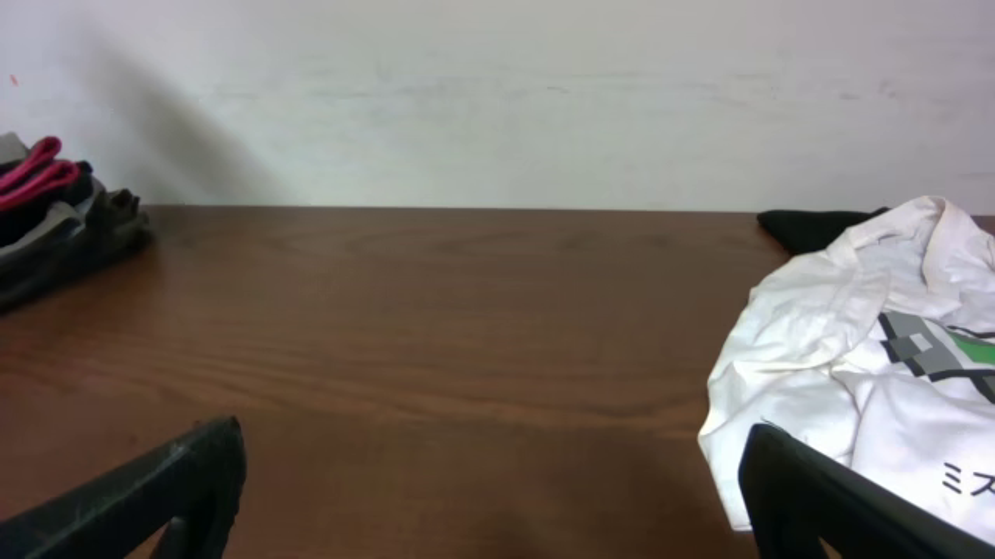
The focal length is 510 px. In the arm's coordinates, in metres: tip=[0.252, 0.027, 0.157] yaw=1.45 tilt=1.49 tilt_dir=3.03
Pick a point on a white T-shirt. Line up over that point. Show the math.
White T-shirt: at (855, 364)
Going straight down, the gripper lands: below the image
Offset right in the image: about 0.229 m
Offset up in the image: about 0.201 m
Image right, in the arm's axes = (cos(yaw), sin(yaw)) = (cos(1.45), sin(1.45)) = (0.121, 0.993)
Image up, in the arm's axes = (-sin(yaw), cos(yaw)) = (-0.993, 0.121)
Move = offset right * image right + offset up * image up = 0.229 * (0.121, 0.993) + 0.201 * (-0.993, 0.121) = (-0.172, 0.252) m
Target = tip + move = (0.252, 0.027) + (-0.172, 0.252) = (0.080, 0.279) m
Distance to move = sqrt((-0.172)^2 + 0.252^2) = 0.305 m
Lined up before the move (within 0.02 m)? 0.305 >= 0.02, so no
